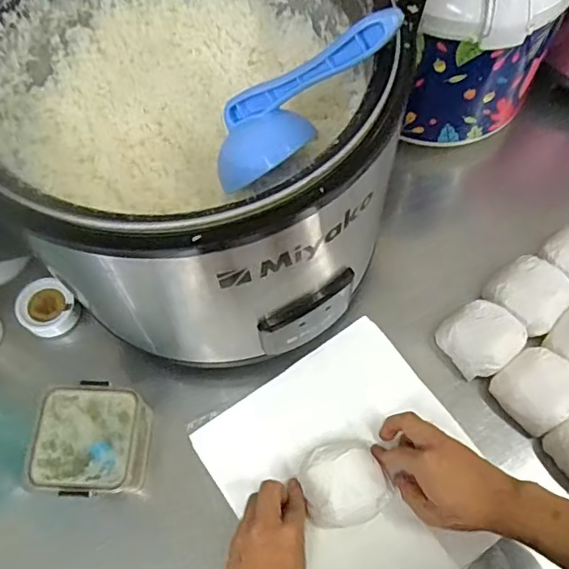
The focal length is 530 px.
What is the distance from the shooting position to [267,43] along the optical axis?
1.925 feet

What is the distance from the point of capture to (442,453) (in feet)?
1.626

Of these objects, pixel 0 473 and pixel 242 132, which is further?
pixel 0 473

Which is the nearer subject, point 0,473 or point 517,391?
point 517,391

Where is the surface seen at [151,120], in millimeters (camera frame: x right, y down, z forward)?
(-138, -168, 580)

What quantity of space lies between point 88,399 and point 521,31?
589 millimetres

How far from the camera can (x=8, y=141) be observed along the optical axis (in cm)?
47.8

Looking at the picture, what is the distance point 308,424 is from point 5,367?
406 millimetres

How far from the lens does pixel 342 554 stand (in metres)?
0.532

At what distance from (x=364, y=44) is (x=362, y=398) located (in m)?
0.369

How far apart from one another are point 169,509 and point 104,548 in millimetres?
80

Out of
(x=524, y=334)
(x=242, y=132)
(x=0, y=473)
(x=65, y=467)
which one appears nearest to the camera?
(x=242, y=132)

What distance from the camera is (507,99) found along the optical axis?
0.673 metres

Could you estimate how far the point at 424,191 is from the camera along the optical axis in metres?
0.837

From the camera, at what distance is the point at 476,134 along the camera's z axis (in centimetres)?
70.8

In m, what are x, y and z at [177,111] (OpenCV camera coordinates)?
(-0.112, -0.180, 0.586)

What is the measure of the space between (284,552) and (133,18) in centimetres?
54.5

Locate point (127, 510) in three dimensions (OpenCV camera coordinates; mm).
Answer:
(-174, 251, 580)

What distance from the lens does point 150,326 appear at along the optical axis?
56.5cm

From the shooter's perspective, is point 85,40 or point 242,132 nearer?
point 242,132

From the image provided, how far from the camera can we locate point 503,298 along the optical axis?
24.18 inches

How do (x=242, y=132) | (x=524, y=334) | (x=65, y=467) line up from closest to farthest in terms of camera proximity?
(x=242, y=132) → (x=65, y=467) → (x=524, y=334)

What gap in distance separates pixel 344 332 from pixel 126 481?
29.3cm
